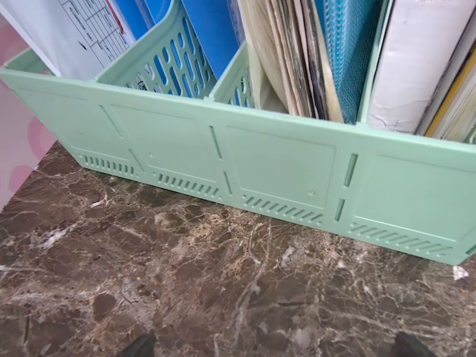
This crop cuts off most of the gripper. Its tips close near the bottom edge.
- On the wrist camera, does the arm need to shift up or down to be pointed dead at the mint-green lattice file rack at (x=422, y=196)?
- up
- Say whether the arm needs to shift left or right to align with the mint-green lattice file rack at (x=422, y=196).
- right
- How far does the arm still need to advance before the fingertips are even with the mint-green lattice file rack at (x=422, y=196)? In millimeters, please. Roughly is fine.
- 56 mm
